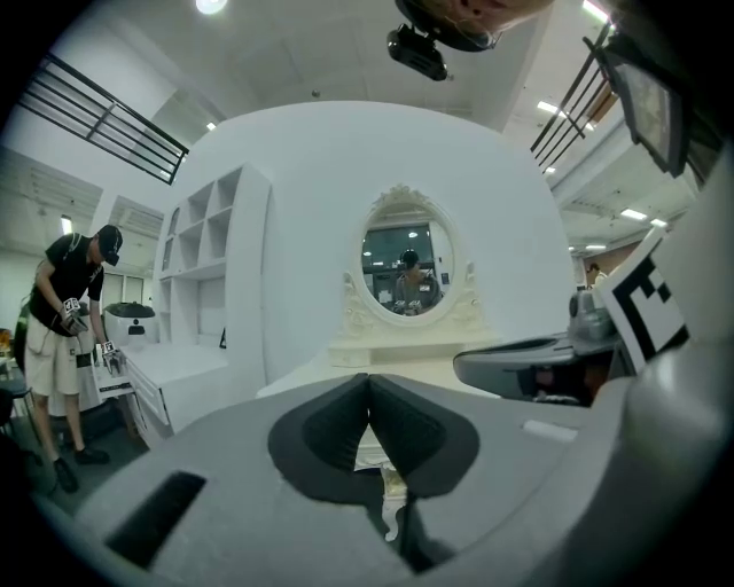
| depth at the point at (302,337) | 87 centimetres |
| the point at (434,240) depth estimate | 84 centimetres |
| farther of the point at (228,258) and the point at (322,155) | the point at (322,155) |
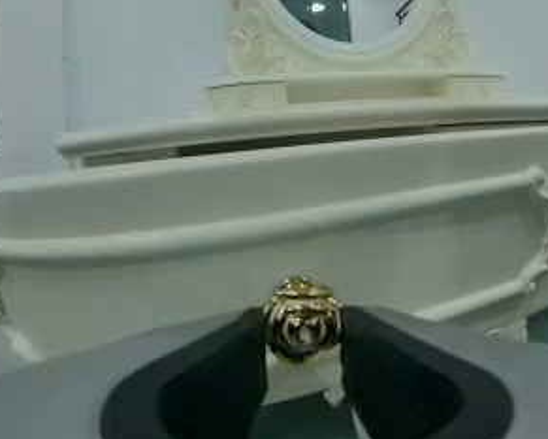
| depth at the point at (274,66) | 65 centimetres |
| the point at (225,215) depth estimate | 14 centimetres |
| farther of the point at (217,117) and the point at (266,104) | the point at (266,104) |
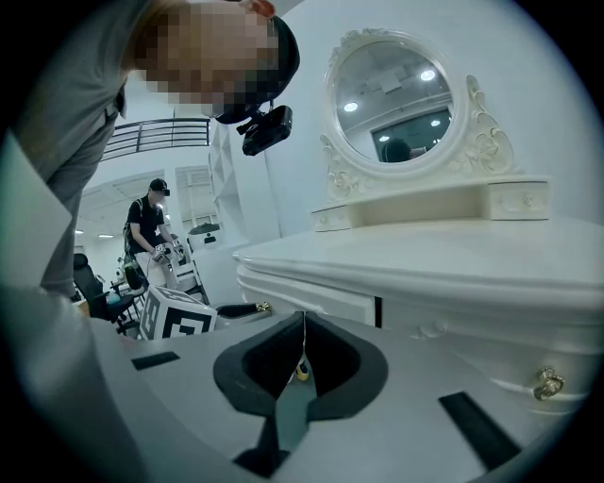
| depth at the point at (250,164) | 88 centimetres |
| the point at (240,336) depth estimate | 7 centimetres |
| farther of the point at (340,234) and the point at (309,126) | the point at (309,126) |
